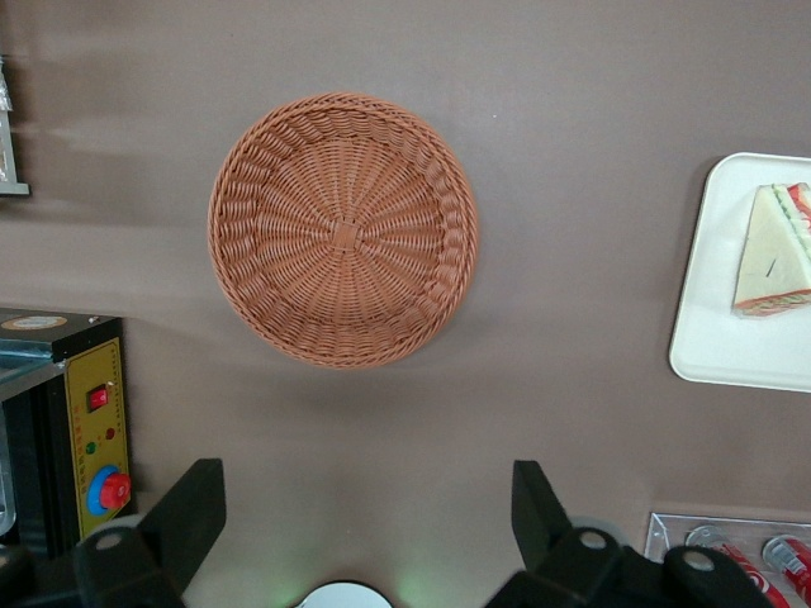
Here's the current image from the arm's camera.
How far ahead of the fingertips, in the direction they point, is the basket at <342, 228>?
0.424 meters

I need to line up with the basket at <342, 228>. How far sideways?
left: 0.062 meters

In the gripper's own coordinates, how far up or down is the basket at <342, 228> from its approach axis?
up: 0.078 meters

